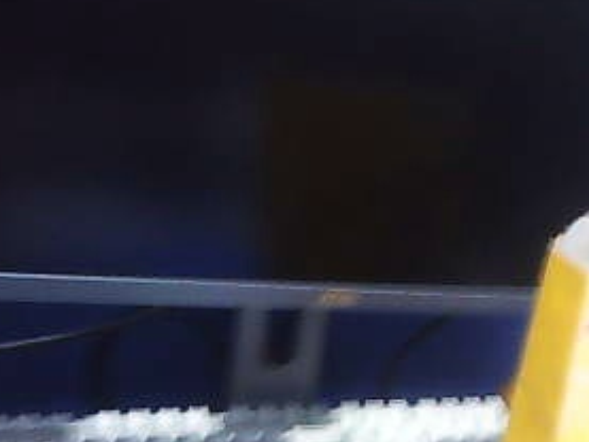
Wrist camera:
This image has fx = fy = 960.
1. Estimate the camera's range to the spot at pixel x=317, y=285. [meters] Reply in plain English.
It's 0.595m away.
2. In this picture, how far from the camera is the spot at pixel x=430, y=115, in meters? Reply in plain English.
Roughly 0.584m from the viewpoint.
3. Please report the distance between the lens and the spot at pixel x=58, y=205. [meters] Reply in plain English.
I'd estimate 0.544m.
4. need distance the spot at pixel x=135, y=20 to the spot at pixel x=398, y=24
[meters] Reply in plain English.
I'd say 0.144m.
